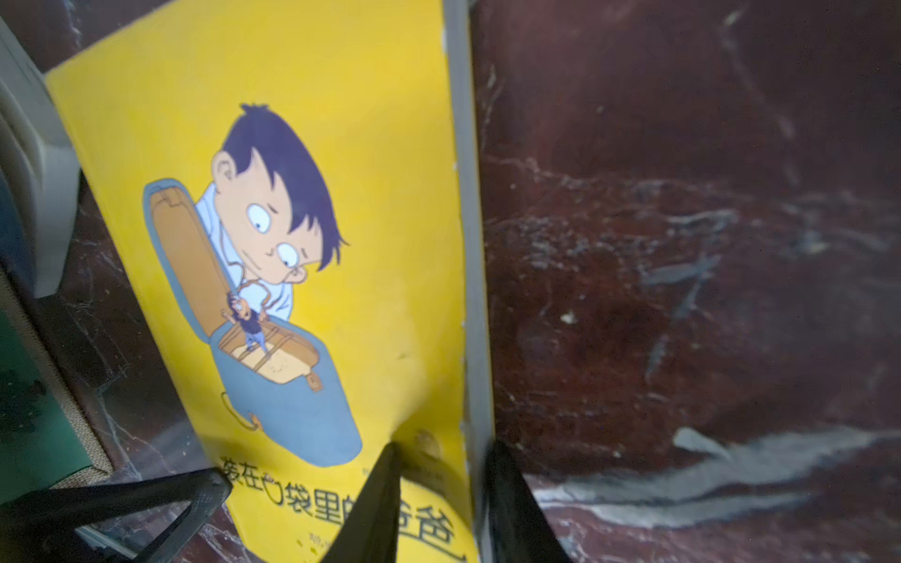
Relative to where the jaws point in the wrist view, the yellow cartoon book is 8.4 cm up.
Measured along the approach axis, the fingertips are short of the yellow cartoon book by 1.9 cm.
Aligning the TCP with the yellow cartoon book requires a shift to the left.
